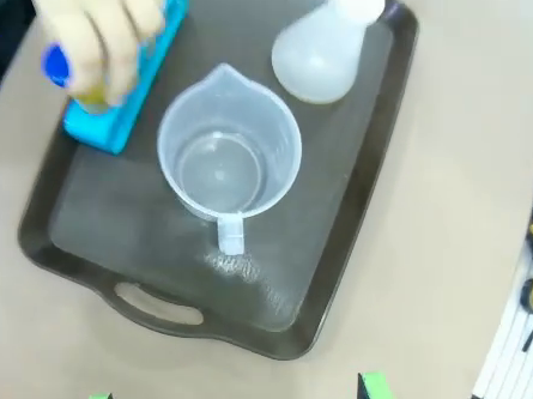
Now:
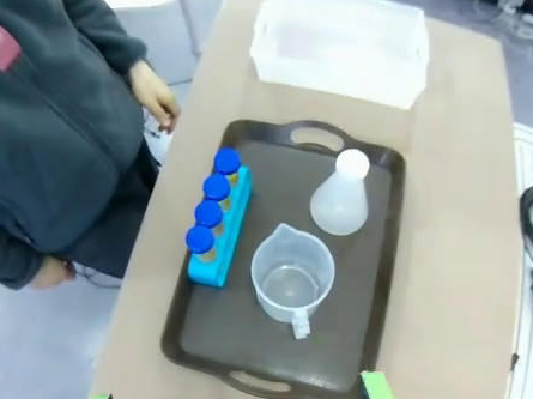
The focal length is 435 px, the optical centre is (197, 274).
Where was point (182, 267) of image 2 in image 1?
[58, 120]
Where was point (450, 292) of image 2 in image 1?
[447, 218]
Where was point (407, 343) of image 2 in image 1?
[378, 276]
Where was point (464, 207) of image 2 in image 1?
[482, 109]
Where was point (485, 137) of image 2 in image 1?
[518, 33]
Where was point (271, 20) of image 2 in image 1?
out of view
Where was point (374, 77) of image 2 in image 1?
out of view
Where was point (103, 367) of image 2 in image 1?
out of view
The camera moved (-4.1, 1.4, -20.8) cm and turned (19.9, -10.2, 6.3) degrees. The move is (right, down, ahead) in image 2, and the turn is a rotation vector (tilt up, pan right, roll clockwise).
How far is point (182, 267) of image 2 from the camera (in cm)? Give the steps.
In image 1: (58, 120)
Lens distortion: too large to triangulate
Estimated depth ≈ 60.9 cm
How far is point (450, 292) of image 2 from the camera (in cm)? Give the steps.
In image 1: (447, 218)
Lens distortion: too large to triangulate
Estimated depth ≈ 55.9 cm
